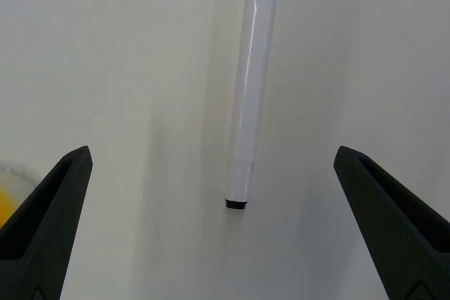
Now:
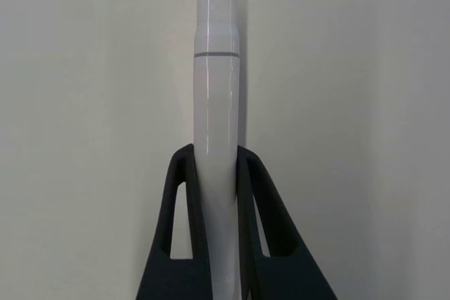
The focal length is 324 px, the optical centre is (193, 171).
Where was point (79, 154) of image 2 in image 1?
out of view
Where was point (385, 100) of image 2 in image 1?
out of view
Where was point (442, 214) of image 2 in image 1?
out of view
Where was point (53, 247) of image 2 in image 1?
out of view
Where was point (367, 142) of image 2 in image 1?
out of view
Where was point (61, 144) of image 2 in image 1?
out of view
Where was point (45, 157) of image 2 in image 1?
out of view
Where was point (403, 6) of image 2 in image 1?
out of view
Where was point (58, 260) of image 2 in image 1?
out of view
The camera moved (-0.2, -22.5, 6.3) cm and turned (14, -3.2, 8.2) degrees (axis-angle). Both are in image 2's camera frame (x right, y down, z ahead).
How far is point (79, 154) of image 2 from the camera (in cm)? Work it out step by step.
Match in image 1: out of view, so can't triangulate
Depth ≈ 15.7 cm
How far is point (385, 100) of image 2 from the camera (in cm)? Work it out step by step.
Match in image 1: out of view, so can't triangulate
Depth ≈ 13.3 cm
